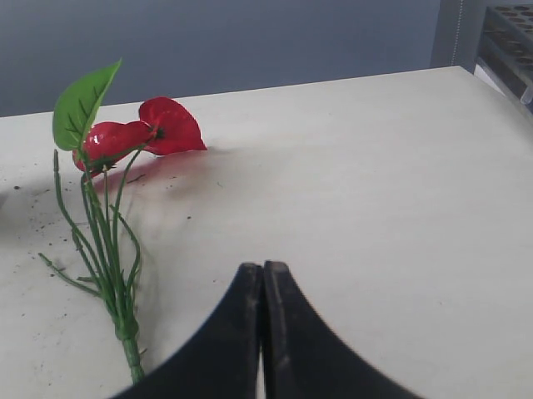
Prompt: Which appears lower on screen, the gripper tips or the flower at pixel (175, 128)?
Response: The gripper tips are lower in the shot.

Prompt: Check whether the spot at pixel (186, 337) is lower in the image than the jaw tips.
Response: Yes.

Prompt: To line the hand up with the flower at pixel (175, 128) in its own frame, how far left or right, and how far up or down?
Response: To line the gripper up with the flower at pixel (175, 128) in its own frame, it should move 10.1 cm to the left and 3.8 cm down.

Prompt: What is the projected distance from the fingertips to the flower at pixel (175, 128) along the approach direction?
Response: The approach-axis offset between the TCP and the flower at pixel (175, 128) is 37.9 cm.

